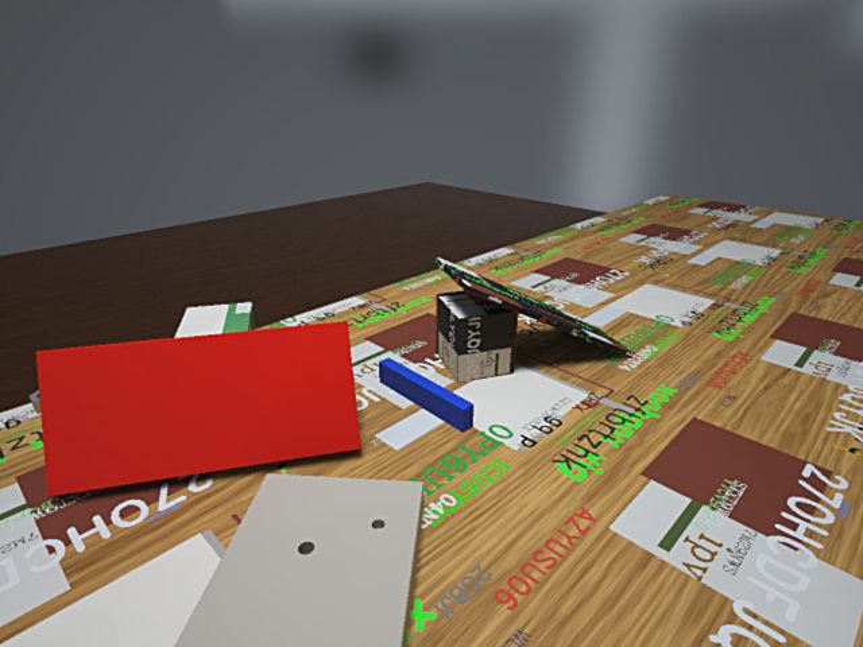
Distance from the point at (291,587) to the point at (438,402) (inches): 6.5 inches
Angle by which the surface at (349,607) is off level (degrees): 0°
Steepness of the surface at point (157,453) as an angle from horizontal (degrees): 62°
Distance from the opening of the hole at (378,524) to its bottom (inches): 0.2 inches
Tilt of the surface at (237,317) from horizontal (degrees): 0°
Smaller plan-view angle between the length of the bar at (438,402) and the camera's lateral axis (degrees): 47°
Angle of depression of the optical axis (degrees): 24°
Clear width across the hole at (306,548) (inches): 0.3 inches
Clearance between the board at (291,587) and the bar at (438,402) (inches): 2.9 inches
